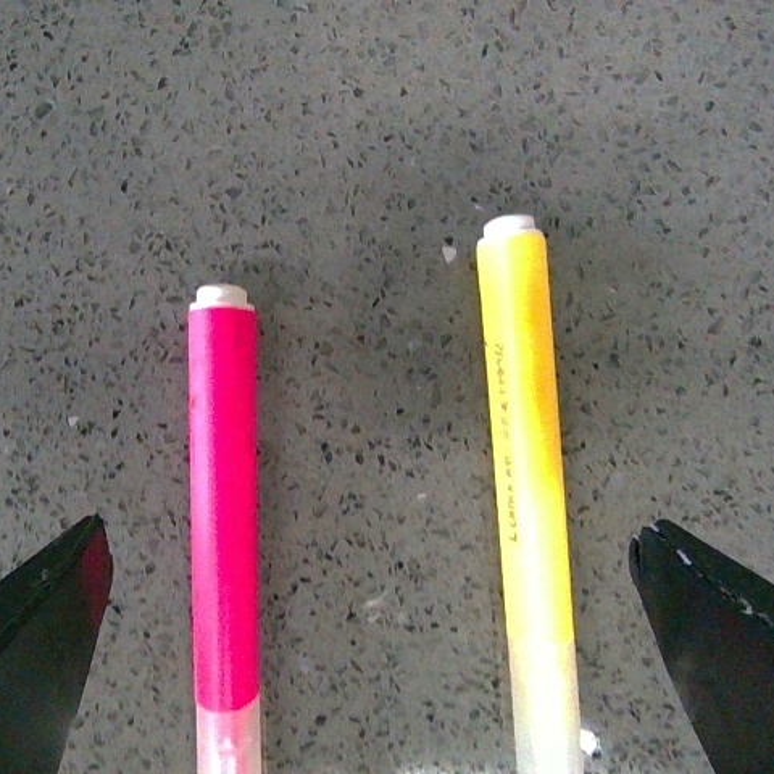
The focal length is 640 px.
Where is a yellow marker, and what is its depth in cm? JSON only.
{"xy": [510, 250], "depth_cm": 14.0}
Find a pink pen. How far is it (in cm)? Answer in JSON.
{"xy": [223, 321], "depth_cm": 14.2}
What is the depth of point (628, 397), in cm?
14.8
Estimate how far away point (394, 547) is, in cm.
15.2
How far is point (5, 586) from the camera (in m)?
0.080
